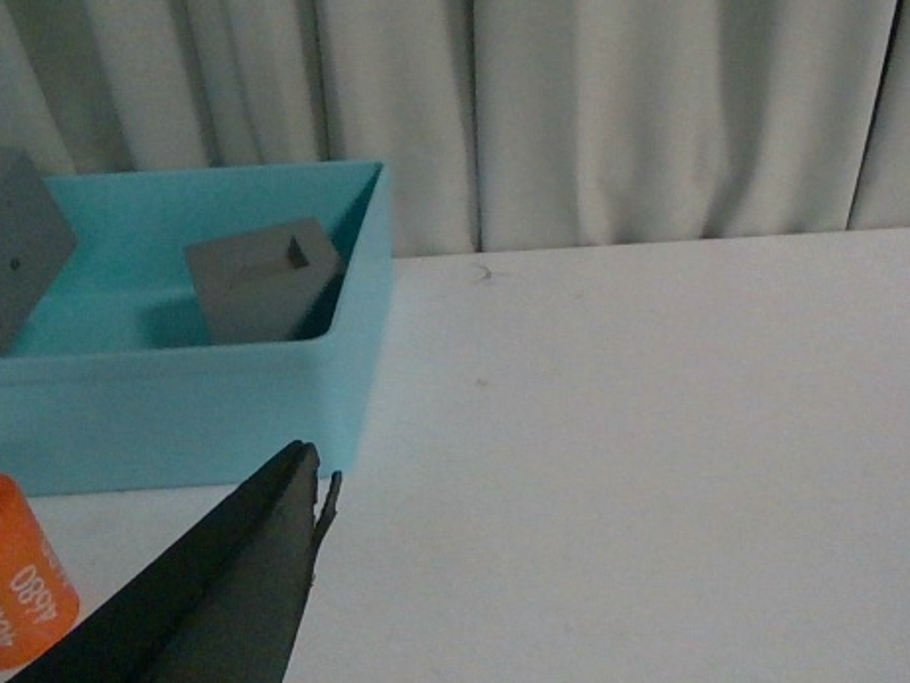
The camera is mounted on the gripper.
- What's the left-right separation from the fingertips to the blue box at pixel column 113, row 425?
- Left 239 millimeters.
- At what distance from the camera does the blue box at pixel column 113, row 425 appear?
- About 420 millimeters.
